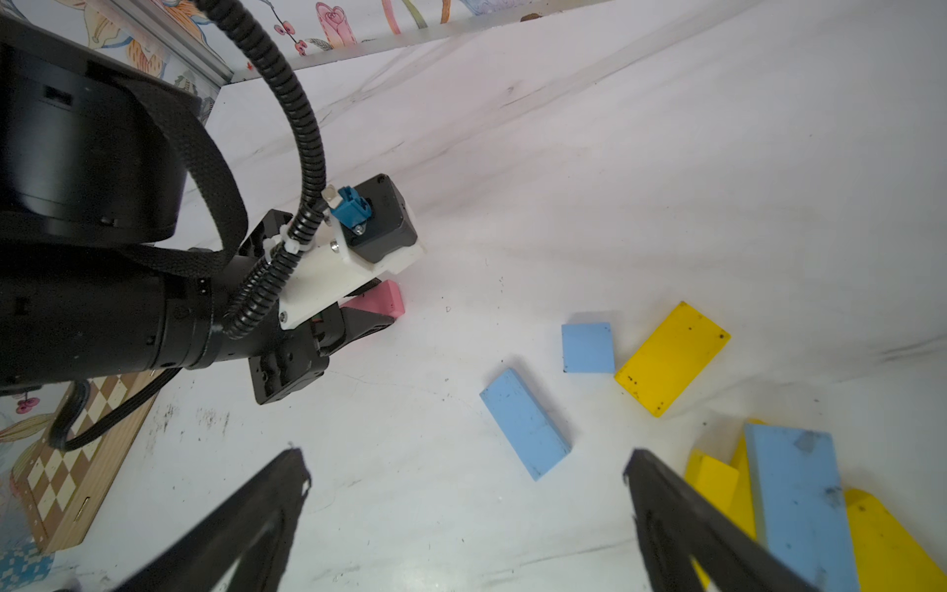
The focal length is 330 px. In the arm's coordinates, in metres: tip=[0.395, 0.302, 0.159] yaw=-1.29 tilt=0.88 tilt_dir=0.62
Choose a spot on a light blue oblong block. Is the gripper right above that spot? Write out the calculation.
Light blue oblong block: at (525, 423)
Going straight down, the gripper lands at: (541, 442)
Offset right in the picture ≈ -0.010 m
Offset up in the picture ≈ 0.010 m
Picture right, in the arm's axes = (cos(yaw), sin(yaw)) = (cos(-1.29), sin(-1.29)) = (0.277, -0.961)
Picture up, in the arm's axes = (-sin(yaw), cos(yaw)) = (0.961, 0.277)
Move = offset right · picture right + offset up · picture up = -0.010 · (0.277, -0.961) + 0.010 · (0.961, 0.277) = (0.007, 0.012) m
New position = tip + move = (0.395, 0.302) + (0.007, 0.012) = (0.402, 0.314) m
Length of the move = √(0.007² + 0.012²) = 0.014 m
Lined up (within 0.02 m)? 0.014 < 0.02, so yes
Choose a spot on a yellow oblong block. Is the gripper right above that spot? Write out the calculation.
Yellow oblong block: at (671, 357)
Going straight down, the gripper lands at: (541, 442)
Offset right in the picture ≈ 0.080 m
Offset up in the picture ≈ 0.045 m
Picture right, in the arm's axes = (cos(yaw), sin(yaw)) = (cos(-1.29), sin(-1.29)) = (0.277, -0.961)
Picture up, in the arm's axes = (-sin(yaw), cos(yaw)) = (0.961, 0.277)
Move = offset right · picture right + offset up · picture up = 0.080 · (0.277, -0.961) + 0.045 · (0.961, 0.277) = (0.065, -0.064) m
New position = tip + move = (0.395, 0.302) + (0.065, -0.064) = (0.460, 0.238) m
Length of the move = √(0.065² + (-0.064)²) = 0.091 m
Lined up (within 0.02 m)? 0.091 ≥ 0.02, so no
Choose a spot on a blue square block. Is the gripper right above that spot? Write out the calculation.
Blue square block: at (587, 348)
Going straight down, the gripper lands at: (541, 442)
Offset right in the picture ≈ 0.034 m
Offset up in the picture ≈ 0.053 m
Picture right, in the arm's axes = (cos(yaw), sin(yaw)) = (cos(-1.29), sin(-1.29)) = (0.277, -0.961)
Picture up, in the arm's axes = (-sin(yaw), cos(yaw)) = (0.961, 0.277)
Move = offset right · picture right + offset up · picture up = 0.034 · (0.277, -0.961) + 0.053 · (0.961, 0.277) = (0.060, -0.018) m
New position = tip + move = (0.395, 0.302) + (0.060, -0.018) = (0.455, 0.284) m
Length of the move = √(0.060² + (-0.018)²) = 0.063 m
Lined up (within 0.02 m)? 0.063 ≥ 0.02, so no
